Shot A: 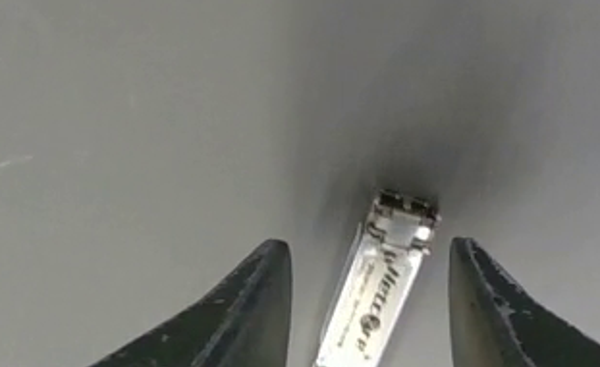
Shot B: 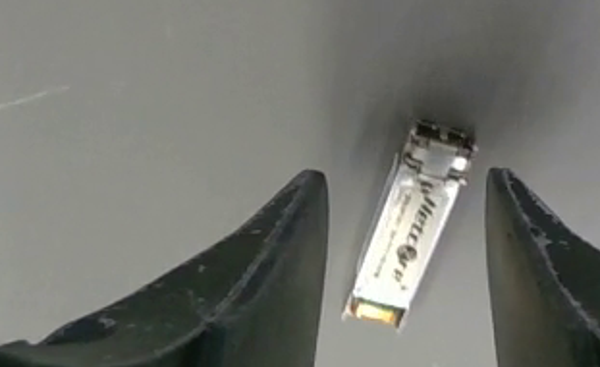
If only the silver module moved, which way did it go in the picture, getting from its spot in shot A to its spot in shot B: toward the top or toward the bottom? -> toward the top
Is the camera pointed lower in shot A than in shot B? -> no
